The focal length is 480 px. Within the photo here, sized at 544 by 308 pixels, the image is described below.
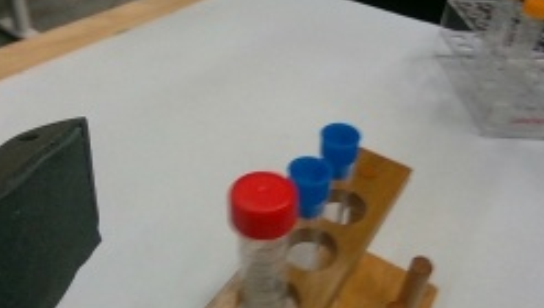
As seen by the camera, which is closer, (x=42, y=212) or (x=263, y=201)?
(x=42, y=212)

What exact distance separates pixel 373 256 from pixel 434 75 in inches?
11.19

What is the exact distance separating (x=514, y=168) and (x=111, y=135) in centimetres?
32.5

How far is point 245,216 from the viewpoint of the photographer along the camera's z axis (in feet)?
0.467

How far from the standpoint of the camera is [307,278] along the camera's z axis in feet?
0.595

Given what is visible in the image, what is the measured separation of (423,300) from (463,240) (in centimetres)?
7.4

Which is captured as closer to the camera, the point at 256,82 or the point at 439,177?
the point at 439,177

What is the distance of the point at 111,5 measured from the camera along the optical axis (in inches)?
83.02

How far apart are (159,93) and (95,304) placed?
0.711ft

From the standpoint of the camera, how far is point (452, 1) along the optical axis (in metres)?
0.487

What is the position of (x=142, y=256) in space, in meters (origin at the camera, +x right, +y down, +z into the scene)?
(-0.077, 0.061, 0.292)

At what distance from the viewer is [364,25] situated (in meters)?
0.592

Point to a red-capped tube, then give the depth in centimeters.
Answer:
(265, 245), 14.6 centimeters

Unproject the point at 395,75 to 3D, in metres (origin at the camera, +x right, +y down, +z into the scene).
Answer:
(0.130, -0.082, 0.494)

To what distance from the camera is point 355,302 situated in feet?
0.848

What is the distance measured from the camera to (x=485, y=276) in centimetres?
29.7

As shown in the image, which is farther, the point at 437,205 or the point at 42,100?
the point at 42,100

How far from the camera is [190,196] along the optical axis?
33.3cm
